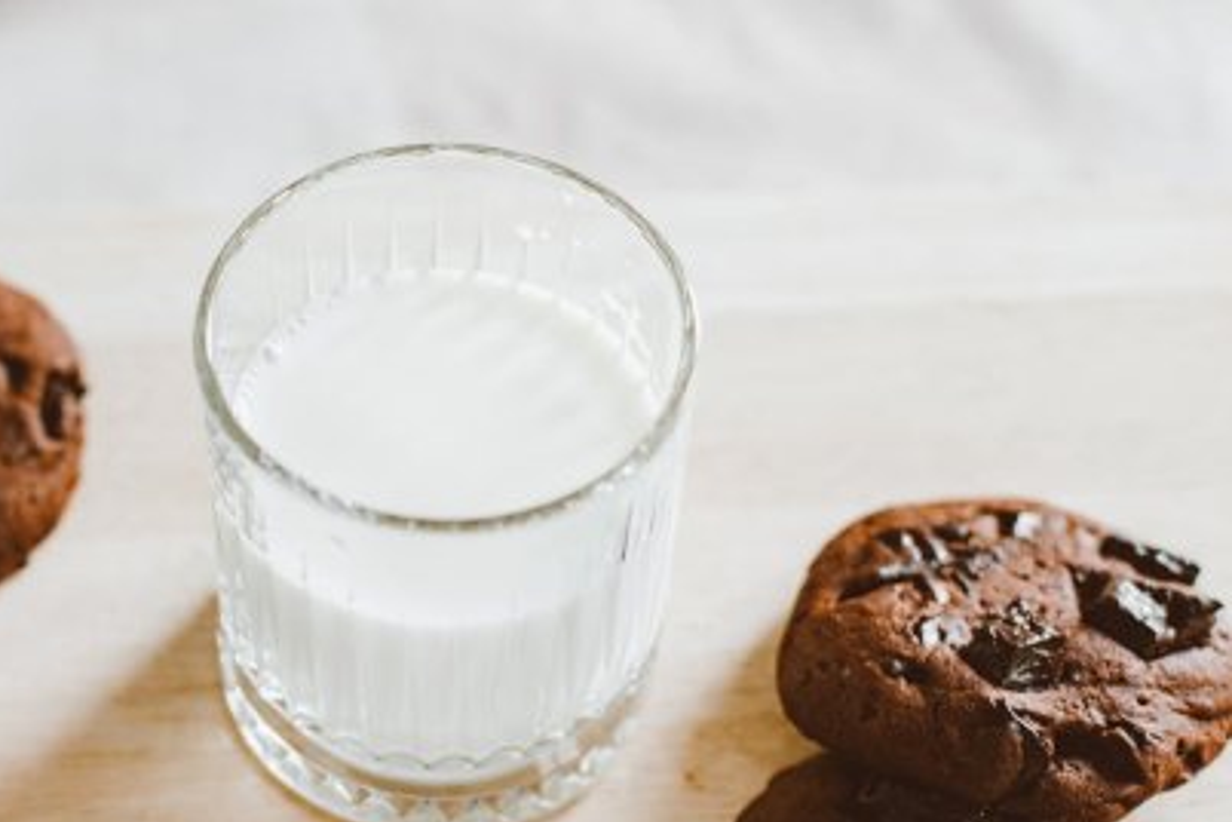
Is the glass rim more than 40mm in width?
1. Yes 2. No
1
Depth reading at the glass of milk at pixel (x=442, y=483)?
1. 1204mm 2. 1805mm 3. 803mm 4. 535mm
4
